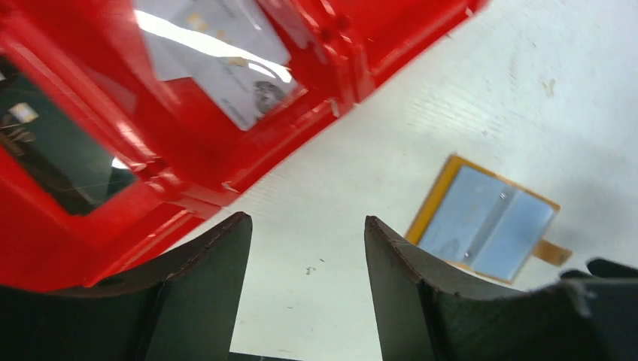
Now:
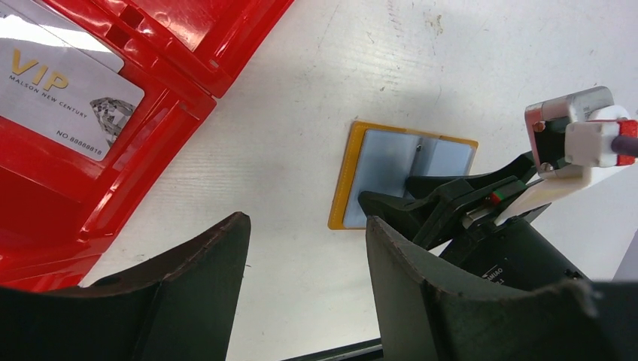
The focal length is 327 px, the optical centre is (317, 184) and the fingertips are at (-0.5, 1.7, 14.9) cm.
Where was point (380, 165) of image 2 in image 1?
[464, 202]
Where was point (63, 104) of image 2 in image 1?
[235, 78]
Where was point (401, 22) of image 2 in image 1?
[517, 78]
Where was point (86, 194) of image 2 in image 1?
[226, 153]
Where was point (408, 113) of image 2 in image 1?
[501, 161]
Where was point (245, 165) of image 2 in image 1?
[350, 168]
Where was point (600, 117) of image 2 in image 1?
out of view
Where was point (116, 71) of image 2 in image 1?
[282, 63]
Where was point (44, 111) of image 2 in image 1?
[220, 80]
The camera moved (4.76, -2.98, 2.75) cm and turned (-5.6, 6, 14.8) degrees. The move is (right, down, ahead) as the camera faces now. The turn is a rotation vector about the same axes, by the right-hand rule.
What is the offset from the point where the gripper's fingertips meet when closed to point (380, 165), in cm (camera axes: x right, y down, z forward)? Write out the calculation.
Match in image 1: (464, 202)
Lens distortion: small
Corrected for the turn = (464, 202) rotated by (5.6, -6, -14.8) degrees = (421, 138)
Shift in x = 421 − 380 = 41 px
Pixels from centre = 421 − 317 = 104 px
Depth = (focal length × move right − pixels from centre × move ahead) / shift = (327 × 4.76 − 104 × 2.75) / 41 = (1556.52 − 286) / 41 = 1270.52 / 41 = 31.0 cm
Right of the camera = (x − centre x) × depth / focal length = (380 − 317) × 31.0 / 327 = 6.0 cm
Down from the camera = (y − centre y) × depth / focal length = (165 − 184) × 31.0 / 327 = -1.8 cm
Offset = (right, down, depth) − fingertips = (6.0, -1.8, 31.0) − (-0.5, 1.7, 14.9) = (6.5, -3.5, 16.1) cm
Would closing now pinch that exact spot? no
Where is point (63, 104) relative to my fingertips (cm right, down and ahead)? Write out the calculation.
Match in image 1: (235, 78)
Lens distortion: small
Corrected for the turn = (235, 78) rotated by (5.6, -6, -14.8) degrees = (163, 68)
Shift in x = 163 − 63 = 100 px
Pixels from centre = 163 − 317 = -154 px
Depth = (focal length × move right − pixels from centre × move ahead) / shift = (327 × 4.76 − (-154) × 2.75) / 100 = (1556.52 − (-423.5)) / 100 = 1980.02 / 100 = 19.8 cm
Right of the camera ≈ -15.6 cm
Down from the camera ≈ -5.0 cm
Offset = (right, down, depth) − fingertips = (-15.6, -5.0, 19.8) − (-0.5, 1.7, 14.9) = (-15.1, -6.7, 4.9) cm
Would closing now pinch that exact spot? no
